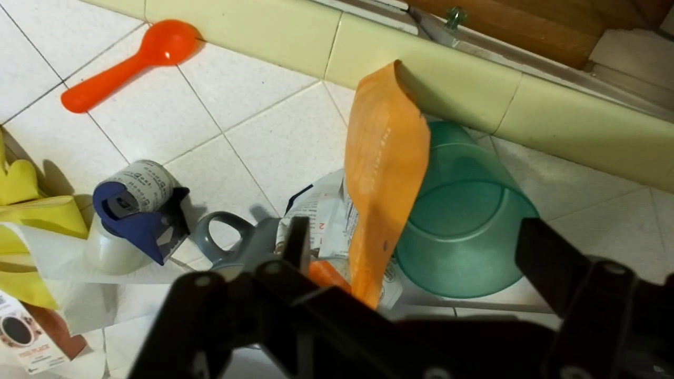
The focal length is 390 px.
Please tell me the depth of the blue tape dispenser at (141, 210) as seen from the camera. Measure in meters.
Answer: 0.355 meters
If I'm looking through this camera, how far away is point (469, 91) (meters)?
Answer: 0.319 meters
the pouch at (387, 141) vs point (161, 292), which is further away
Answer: Point (161, 292)
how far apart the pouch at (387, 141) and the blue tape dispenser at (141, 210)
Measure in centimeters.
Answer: 26.6 centimeters
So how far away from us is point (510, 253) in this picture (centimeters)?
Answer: 26.4 centimeters
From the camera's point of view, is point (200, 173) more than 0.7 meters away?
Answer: No
